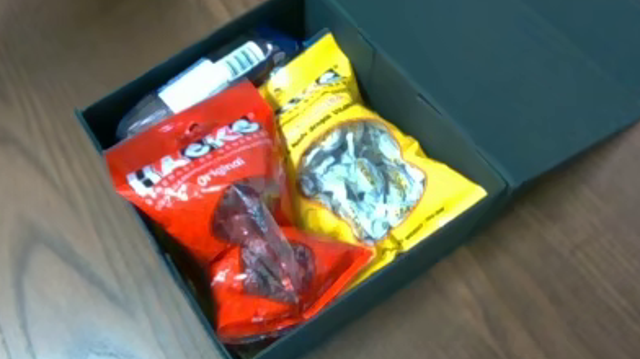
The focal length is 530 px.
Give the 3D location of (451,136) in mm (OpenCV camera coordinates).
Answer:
(76, -25, 327)

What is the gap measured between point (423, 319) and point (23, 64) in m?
0.388

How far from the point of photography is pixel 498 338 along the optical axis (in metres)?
0.348

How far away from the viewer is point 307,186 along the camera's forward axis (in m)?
0.335

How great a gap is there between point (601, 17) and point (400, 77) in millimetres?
219

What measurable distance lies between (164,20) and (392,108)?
22.7cm

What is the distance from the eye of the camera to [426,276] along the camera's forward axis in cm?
36.5

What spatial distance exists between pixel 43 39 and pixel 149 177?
244mm

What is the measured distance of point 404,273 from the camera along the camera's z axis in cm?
32.8

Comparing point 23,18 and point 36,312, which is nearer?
point 36,312

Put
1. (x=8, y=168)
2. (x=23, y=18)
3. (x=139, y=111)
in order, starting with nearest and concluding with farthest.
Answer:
(x=139, y=111) < (x=8, y=168) < (x=23, y=18)

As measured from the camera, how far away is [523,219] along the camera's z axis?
15.11 inches

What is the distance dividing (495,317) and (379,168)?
0.405 feet

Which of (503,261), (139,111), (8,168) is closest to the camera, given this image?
(139,111)

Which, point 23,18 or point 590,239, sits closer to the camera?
point 590,239

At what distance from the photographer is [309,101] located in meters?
0.356

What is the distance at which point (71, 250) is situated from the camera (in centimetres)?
36.7

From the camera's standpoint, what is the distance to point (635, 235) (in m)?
0.380

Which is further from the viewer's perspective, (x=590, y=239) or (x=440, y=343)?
(x=590, y=239)

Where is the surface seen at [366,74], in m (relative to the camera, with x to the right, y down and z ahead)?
(0.030, -0.070, 0.369)

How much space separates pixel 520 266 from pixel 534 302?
0.081 ft

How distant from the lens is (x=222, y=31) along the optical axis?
1.173 ft

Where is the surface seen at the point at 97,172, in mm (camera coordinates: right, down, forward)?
(-174, -6, 395)
